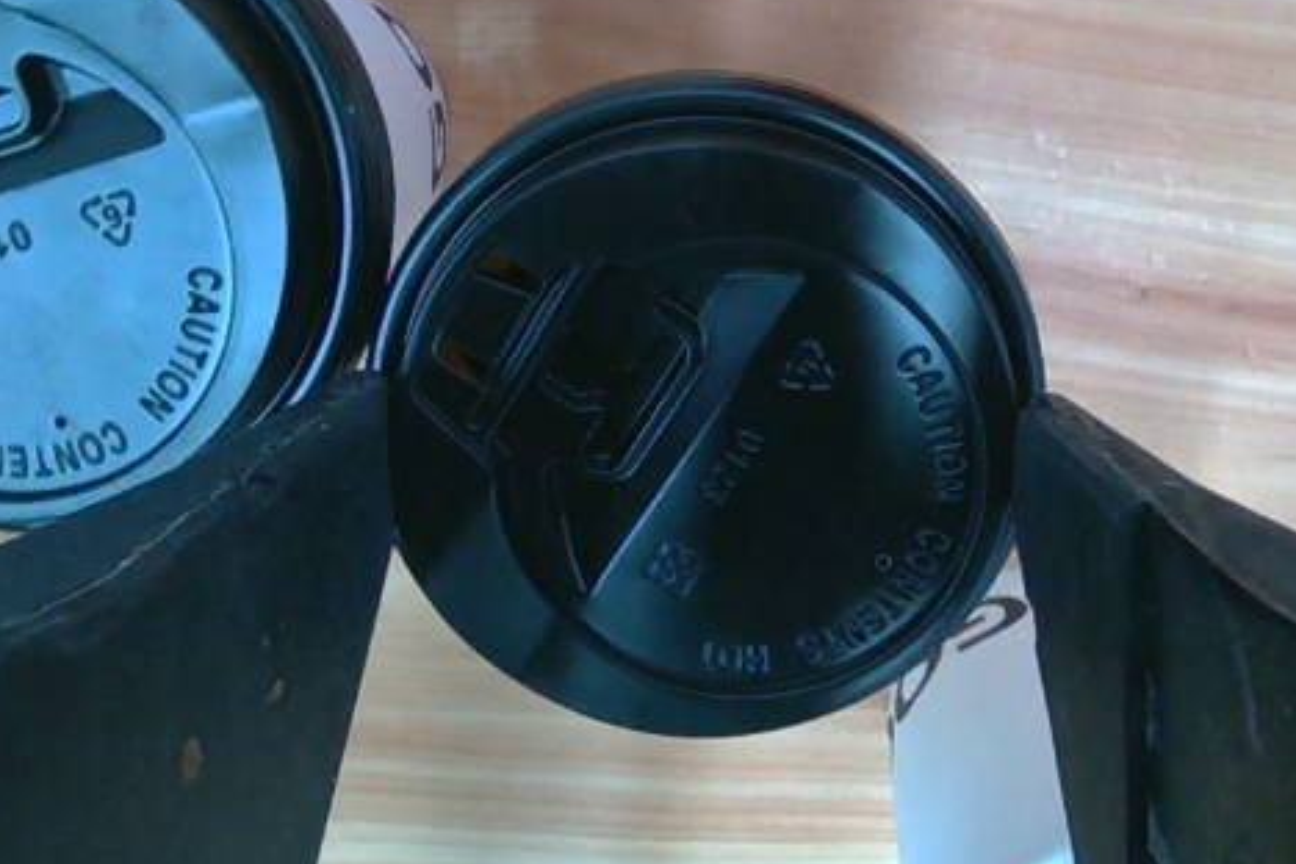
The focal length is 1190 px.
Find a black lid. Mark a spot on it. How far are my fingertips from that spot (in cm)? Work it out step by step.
Where the fingertips would meet: at (705, 405), depth: about 14.9 cm
Black lid: at (710, 350), depth: about 13.9 cm
Ahead = object depth - fingertip depth = 13.9 - 14.9 = -1.0 cm
Right of the fingertips: about 0.1 cm
Down from the fingertips: about -0.8 cm
Distance = sqrt(ahead^2 + right^2 + down^2) = sqrt((-1.0)^2 + 0.1^2 + (-0.8)^2) = 1.3 cm
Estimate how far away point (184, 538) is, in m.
0.093
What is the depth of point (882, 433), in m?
0.141
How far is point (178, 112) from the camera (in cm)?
13.5
